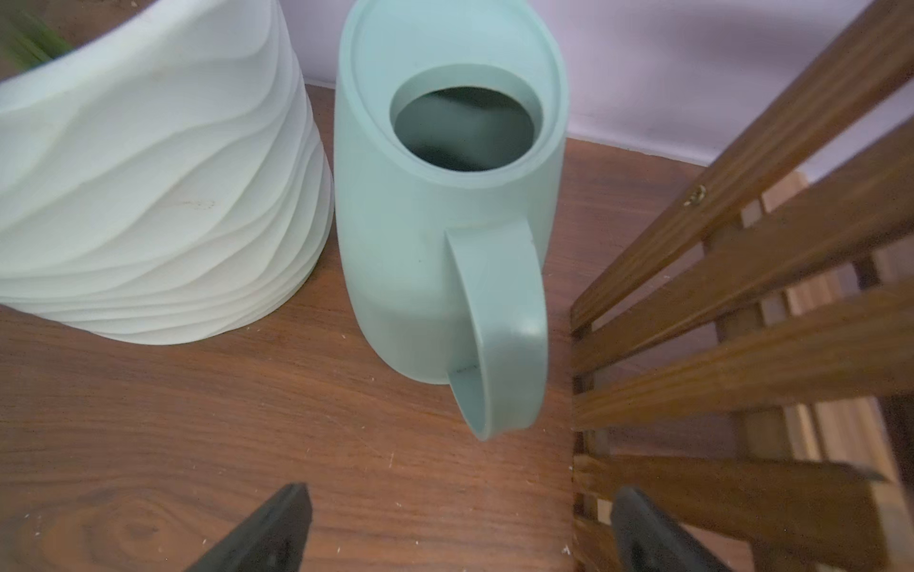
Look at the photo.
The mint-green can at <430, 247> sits 7.8 cm from the gripper's fingertips.
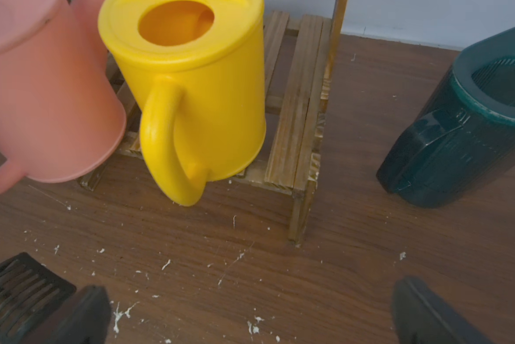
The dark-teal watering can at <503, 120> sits 24.5 cm from the gripper's fingertips.
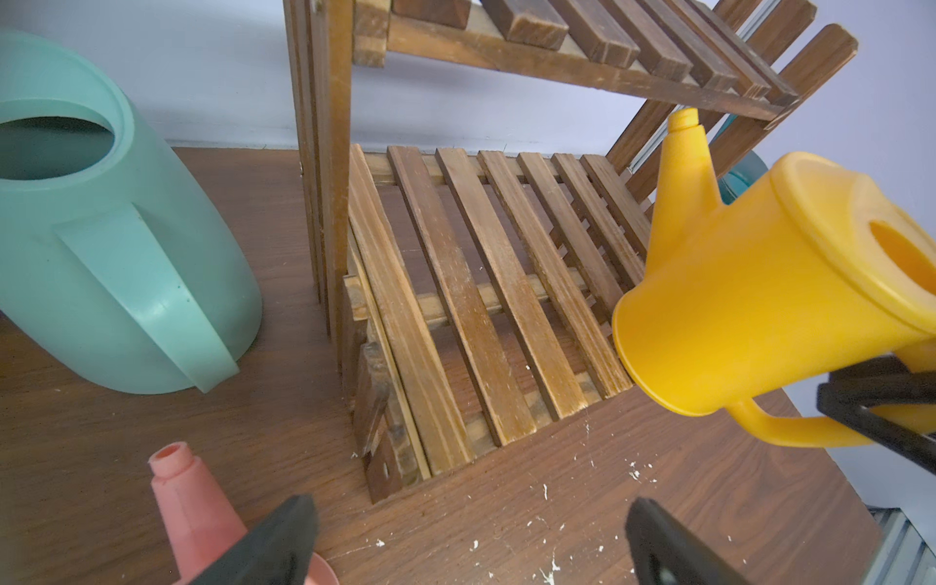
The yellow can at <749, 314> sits 15.6 cm from the gripper's fingertips.
